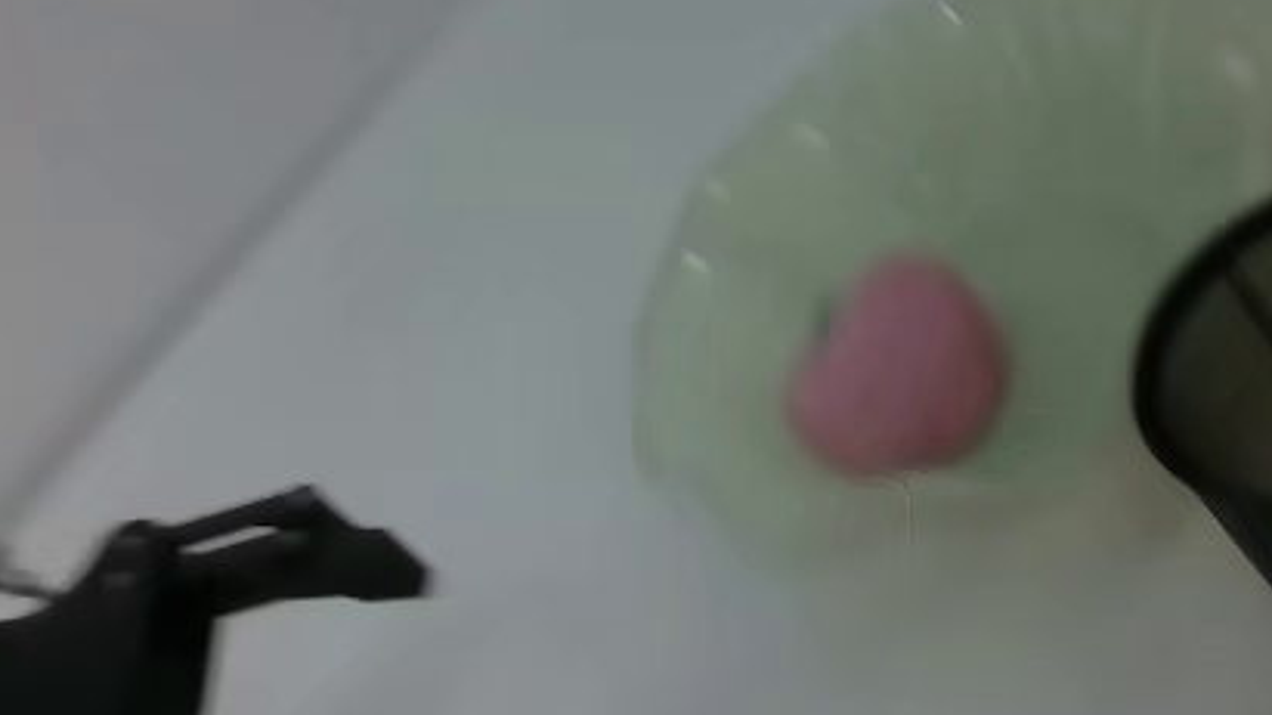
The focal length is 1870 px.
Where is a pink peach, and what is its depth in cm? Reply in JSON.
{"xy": [899, 369], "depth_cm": 52.1}
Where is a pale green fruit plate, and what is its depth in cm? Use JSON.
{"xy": [1140, 100], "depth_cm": 57.7}
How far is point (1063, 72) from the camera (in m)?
0.594
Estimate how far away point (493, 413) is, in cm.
69.7
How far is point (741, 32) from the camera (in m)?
0.784
